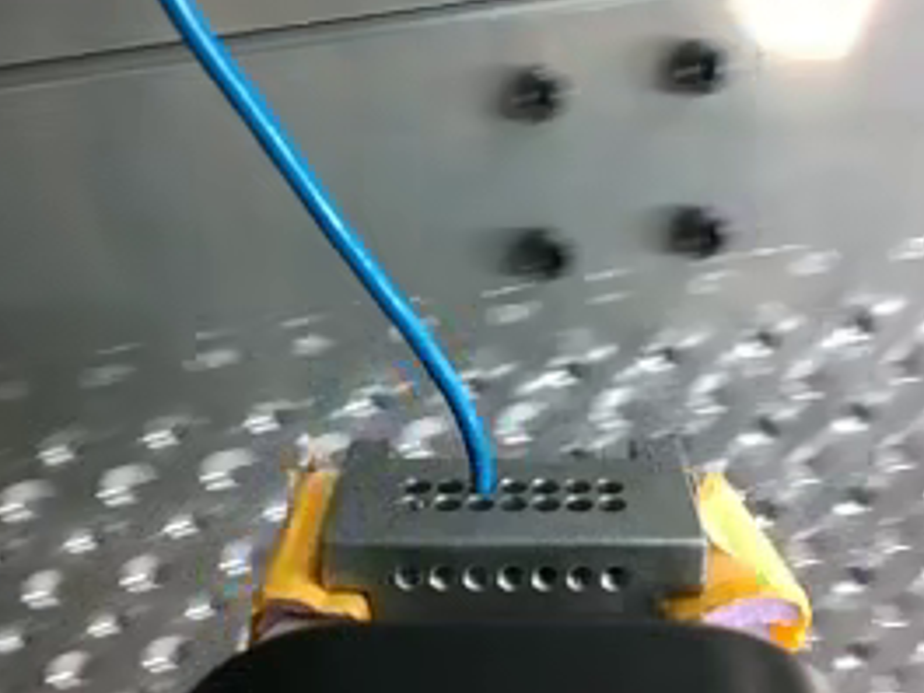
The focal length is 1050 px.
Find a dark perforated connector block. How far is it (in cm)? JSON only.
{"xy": [579, 547], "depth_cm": 11.1}
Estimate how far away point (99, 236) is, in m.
0.194
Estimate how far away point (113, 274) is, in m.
0.197
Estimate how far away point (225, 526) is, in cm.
21.7
